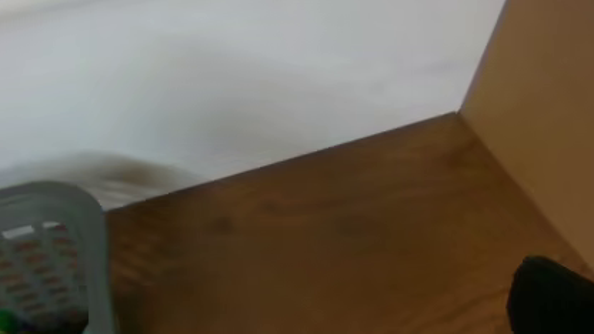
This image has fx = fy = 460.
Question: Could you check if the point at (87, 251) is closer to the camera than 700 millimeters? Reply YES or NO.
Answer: YES.

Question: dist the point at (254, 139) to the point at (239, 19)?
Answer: roughly 222 millimeters

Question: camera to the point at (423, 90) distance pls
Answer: The depth is 772 millimeters.

